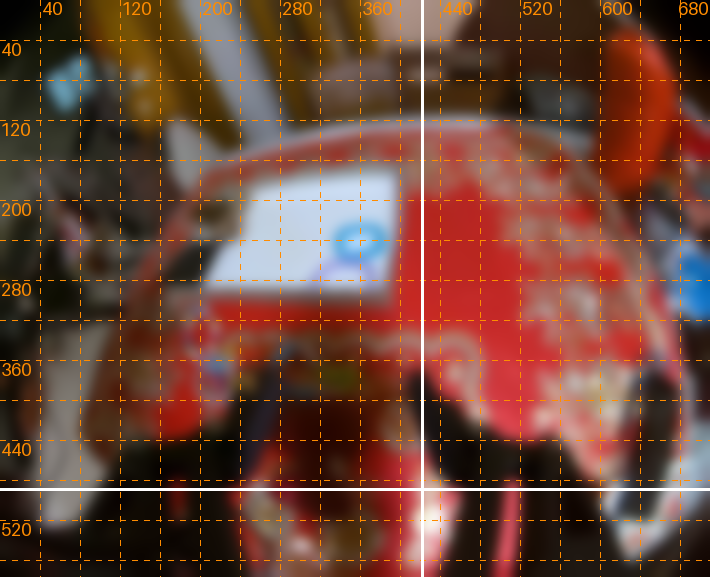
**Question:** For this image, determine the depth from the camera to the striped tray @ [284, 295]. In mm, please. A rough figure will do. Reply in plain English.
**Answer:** I'd estimate 282 millimeters.

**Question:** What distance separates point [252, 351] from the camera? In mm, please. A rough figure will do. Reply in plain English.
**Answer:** I'd estimate 283 millimeters.

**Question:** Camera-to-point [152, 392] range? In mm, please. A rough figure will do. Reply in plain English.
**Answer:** I'd estimate 286 millimeters.

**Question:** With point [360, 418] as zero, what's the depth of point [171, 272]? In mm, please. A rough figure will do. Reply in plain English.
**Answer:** Estimated 106 millimeters.

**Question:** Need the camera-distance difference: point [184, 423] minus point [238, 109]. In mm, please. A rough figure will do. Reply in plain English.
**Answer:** Approximately -689 millimeters.

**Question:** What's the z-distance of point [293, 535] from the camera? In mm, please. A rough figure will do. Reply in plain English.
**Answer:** That's 171 millimeters.

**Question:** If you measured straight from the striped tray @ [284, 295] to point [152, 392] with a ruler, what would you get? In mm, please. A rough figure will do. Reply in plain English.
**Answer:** approx 233 millimeters

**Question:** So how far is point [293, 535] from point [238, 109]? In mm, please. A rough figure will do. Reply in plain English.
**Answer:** Best guess: 1400 millimeters.

